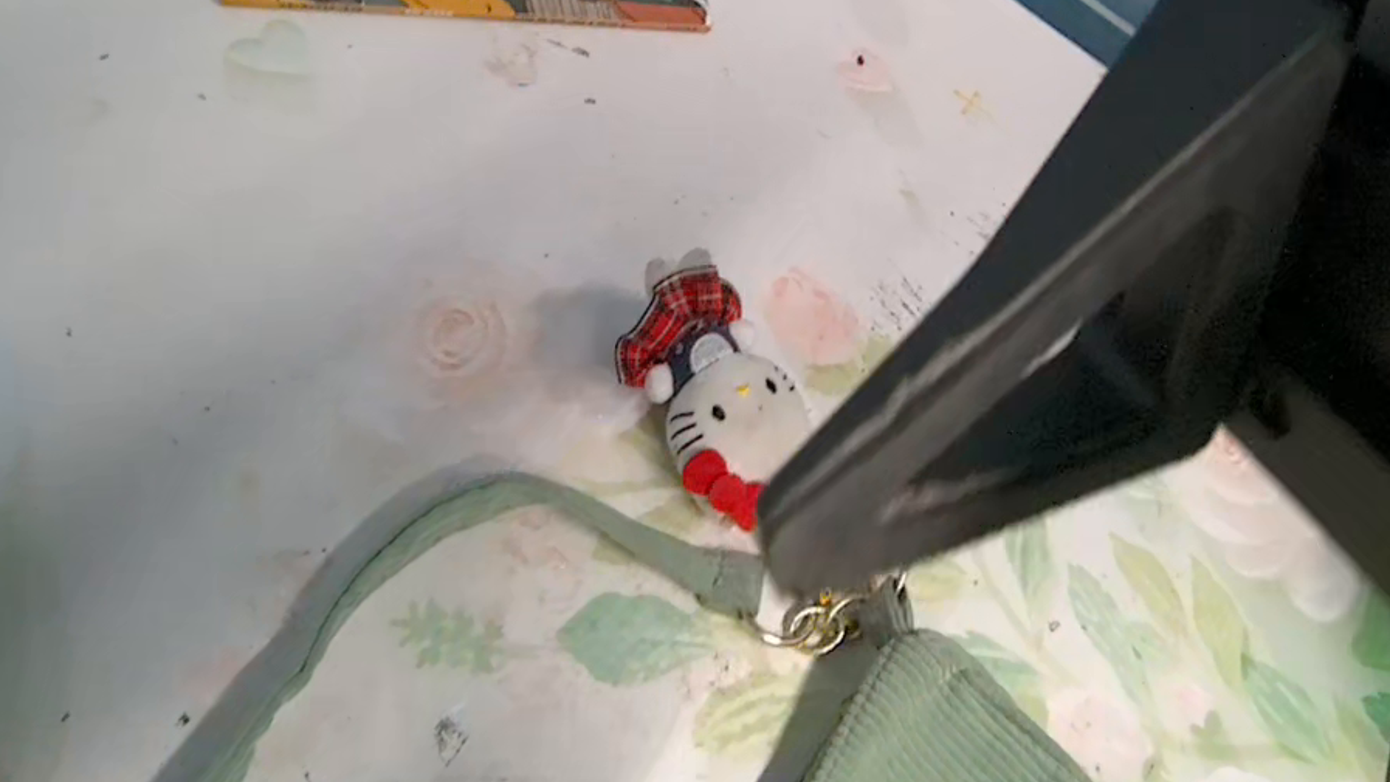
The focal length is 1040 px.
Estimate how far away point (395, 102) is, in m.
0.452
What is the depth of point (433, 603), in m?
0.341
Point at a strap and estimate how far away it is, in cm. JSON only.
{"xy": [718, 573], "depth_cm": 37.9}
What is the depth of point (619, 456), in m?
0.393
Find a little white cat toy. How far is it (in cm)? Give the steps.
Position in the image: (696, 361)
Endpoints: (663, 422), (763, 356)
Size in pixels = sqrt((763 - 663)^2 + (422 - 356)^2) = 120 px
Physical size: about 4.4 cm
Distance from the camera = focal length * physical size / size in pixels = 1040 * 4.4 / 120 = 38.1 cm
